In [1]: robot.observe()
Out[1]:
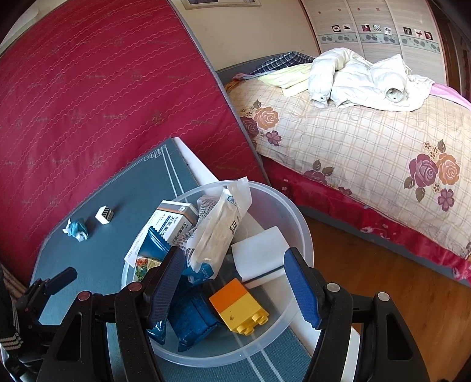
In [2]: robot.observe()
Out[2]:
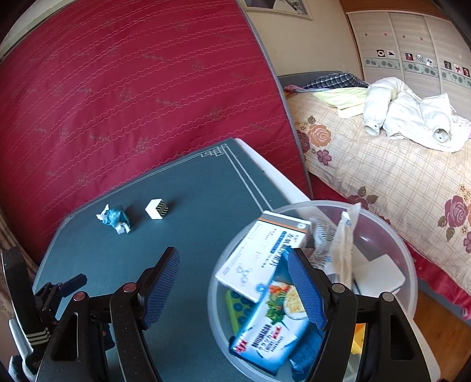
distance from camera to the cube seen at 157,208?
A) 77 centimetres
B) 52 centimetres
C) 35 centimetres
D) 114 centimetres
C)
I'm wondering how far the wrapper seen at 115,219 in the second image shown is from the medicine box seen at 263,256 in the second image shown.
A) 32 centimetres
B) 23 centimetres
A)
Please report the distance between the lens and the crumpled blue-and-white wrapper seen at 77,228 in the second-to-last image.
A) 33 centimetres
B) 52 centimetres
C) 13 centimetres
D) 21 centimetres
A)
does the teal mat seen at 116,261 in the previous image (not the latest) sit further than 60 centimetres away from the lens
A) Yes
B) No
B)
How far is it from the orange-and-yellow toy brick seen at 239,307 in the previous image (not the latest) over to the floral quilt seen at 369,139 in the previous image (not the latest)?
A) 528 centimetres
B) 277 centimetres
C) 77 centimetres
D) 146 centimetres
C)
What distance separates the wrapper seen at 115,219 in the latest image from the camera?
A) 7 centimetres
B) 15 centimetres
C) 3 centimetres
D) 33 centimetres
D)
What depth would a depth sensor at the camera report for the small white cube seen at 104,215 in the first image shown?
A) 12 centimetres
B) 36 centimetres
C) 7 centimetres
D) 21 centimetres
B)
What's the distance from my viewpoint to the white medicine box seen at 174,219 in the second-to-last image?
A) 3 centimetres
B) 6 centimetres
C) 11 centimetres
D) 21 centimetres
D)
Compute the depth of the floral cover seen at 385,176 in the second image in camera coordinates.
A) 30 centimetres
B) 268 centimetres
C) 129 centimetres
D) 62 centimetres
D)
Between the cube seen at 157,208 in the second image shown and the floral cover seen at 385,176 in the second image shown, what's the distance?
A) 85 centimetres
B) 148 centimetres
A)
